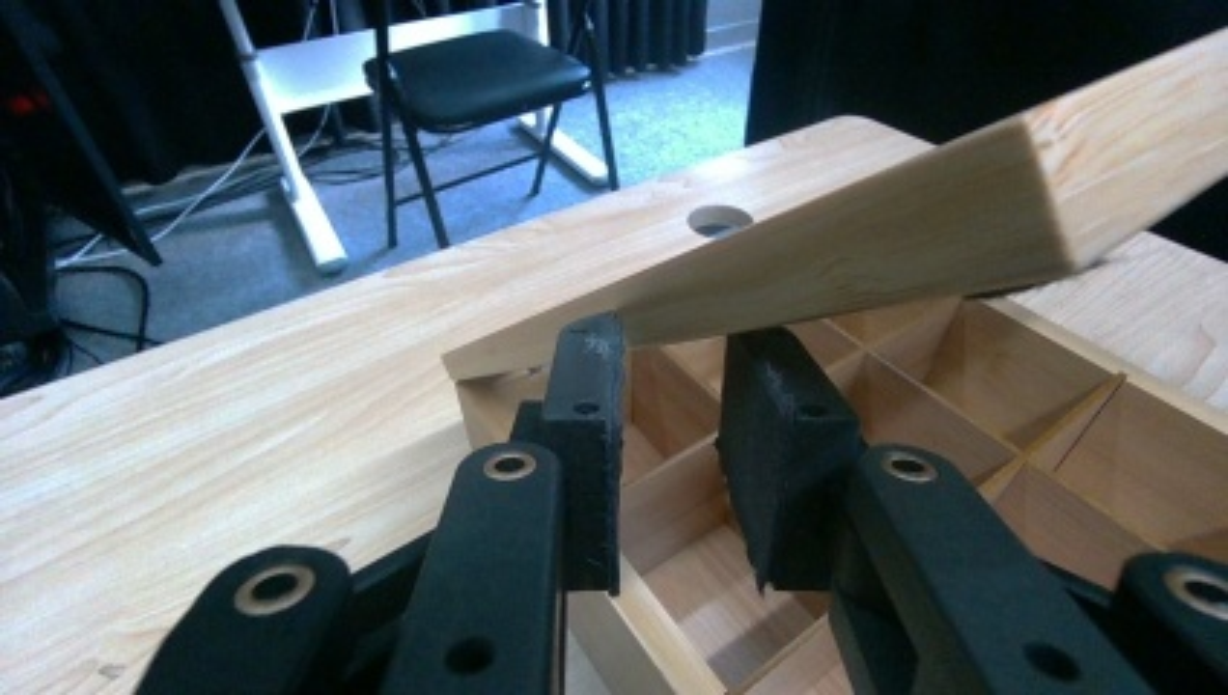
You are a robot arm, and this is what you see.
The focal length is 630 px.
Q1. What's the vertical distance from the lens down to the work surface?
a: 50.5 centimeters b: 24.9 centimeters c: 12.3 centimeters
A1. b

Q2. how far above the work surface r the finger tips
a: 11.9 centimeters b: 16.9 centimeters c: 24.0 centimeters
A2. b

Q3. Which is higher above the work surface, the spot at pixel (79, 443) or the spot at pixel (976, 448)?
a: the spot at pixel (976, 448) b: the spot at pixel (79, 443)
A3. a

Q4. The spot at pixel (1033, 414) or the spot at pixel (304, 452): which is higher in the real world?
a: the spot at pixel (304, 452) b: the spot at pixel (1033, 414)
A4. b

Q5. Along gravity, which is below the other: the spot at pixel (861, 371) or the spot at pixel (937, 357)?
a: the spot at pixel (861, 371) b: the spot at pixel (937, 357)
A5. b

